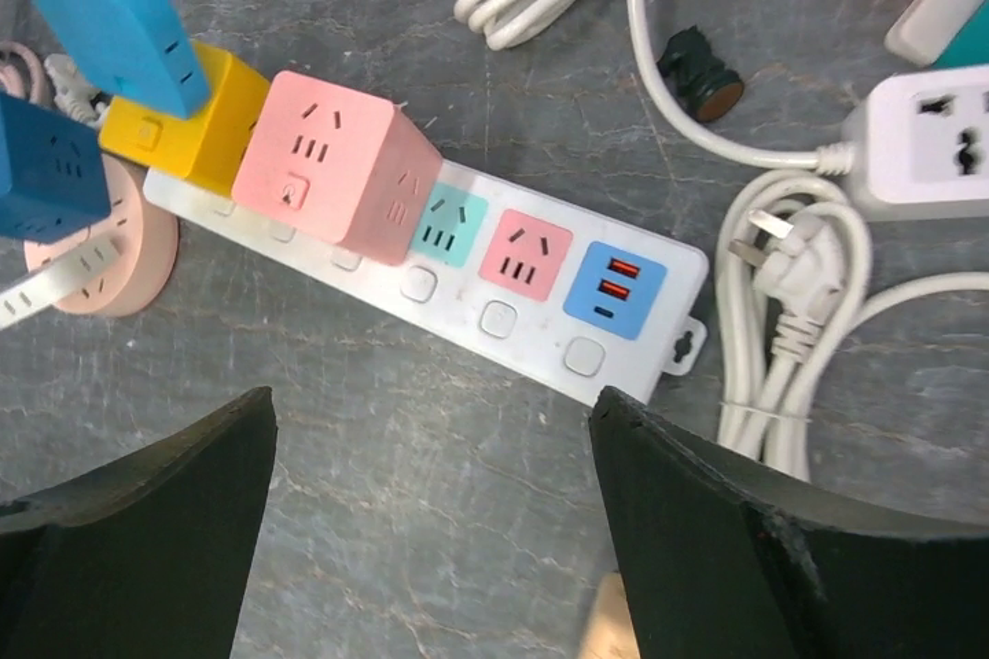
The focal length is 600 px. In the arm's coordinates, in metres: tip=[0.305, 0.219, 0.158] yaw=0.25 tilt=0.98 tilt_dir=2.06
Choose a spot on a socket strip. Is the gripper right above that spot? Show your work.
Socket strip: pixel (517, 328)
Going straight down, the gripper lands at: (530, 381)
Offset right in the image ≈ -0.005 m
Offset up in the image ≈ 0.024 m
Image right, in the arm's axes = (cos(yaw), sin(yaw)) = (cos(0.25), sin(0.25)) = (0.969, 0.247)
Image up, in the arm's axes = (-sin(yaw), cos(yaw)) = (-0.247, 0.969)
Move = offset right × image right + offset up × image up = -0.005 × (0.969, 0.247) + 0.024 × (-0.247, 0.969) = (-0.011, 0.022) m
New position = tip + move = (0.305, 0.219) + (-0.011, 0.022) = (0.294, 0.241) m
Distance to move = √((-0.011)² + 0.022²) = 0.025 m
Lined up (within 0.02 m)? 0.025 ≥ 0.02, so no
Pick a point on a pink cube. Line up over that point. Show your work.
Pink cube: pixel (342, 164)
Going straight down, the gripper lands at: (530, 381)
Offset right in the image ≈ -0.060 m
Offset up in the image ≈ 0.087 m
Image right, in the arm's axes = (cos(yaw), sin(yaw)) = (cos(0.25), sin(0.25)) = (0.969, 0.247)
Image up, in the arm's axes = (-sin(yaw), cos(yaw)) = (-0.247, 0.969)
Move = offset right × image right + offset up × image up = -0.060 × (0.969, 0.247) + 0.087 × (-0.247, 0.969) = (-0.080, 0.069) m
New position = tip + move = (0.305, 0.219) + (-0.080, 0.069) = (0.225, 0.288) m
Distance to move = √((-0.080)² + 0.069²) = 0.106 m
Lined up before the move (within 0.02 m)? 0.106 ≥ 0.02, so no
